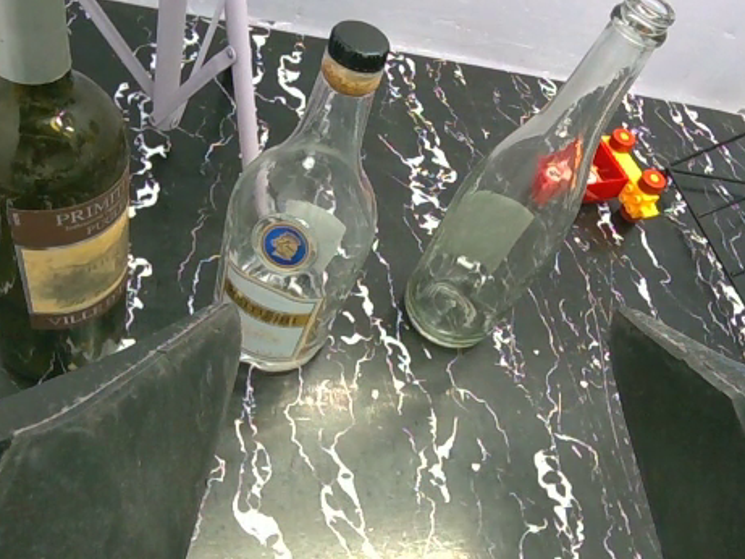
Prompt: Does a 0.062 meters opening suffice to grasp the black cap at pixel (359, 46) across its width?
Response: yes

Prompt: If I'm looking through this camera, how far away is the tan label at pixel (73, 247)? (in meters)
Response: I'd estimate 0.300 meters.

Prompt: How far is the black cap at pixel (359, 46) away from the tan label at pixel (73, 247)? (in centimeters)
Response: Around 16.7 centimeters.

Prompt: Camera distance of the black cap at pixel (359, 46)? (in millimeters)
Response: Approximately 290 millimeters.

